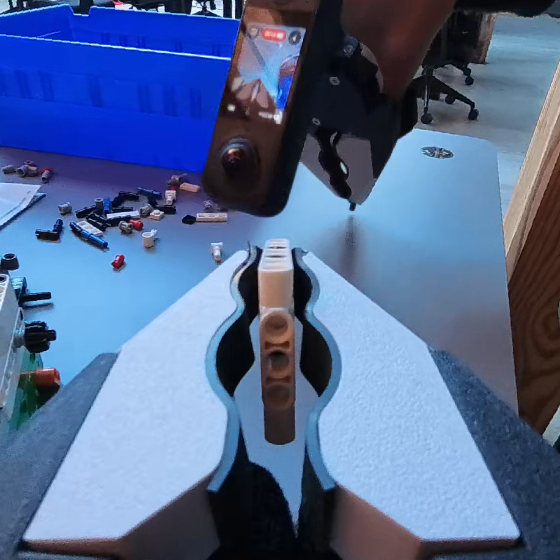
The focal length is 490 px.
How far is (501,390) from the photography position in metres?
0.251

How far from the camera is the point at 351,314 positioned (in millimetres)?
108

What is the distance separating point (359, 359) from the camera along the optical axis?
9.4 cm

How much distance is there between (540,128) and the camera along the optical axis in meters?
0.806

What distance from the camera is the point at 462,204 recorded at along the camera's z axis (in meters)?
0.441

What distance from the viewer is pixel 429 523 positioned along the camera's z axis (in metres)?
0.064

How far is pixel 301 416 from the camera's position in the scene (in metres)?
0.230

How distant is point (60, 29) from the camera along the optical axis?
1.965ft

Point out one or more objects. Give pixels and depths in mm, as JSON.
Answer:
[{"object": "table", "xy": [412, 249], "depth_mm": 369}, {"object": "blue bin", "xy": [88, 84], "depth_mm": 437}, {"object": "tan beam", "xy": [276, 332], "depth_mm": 114}]
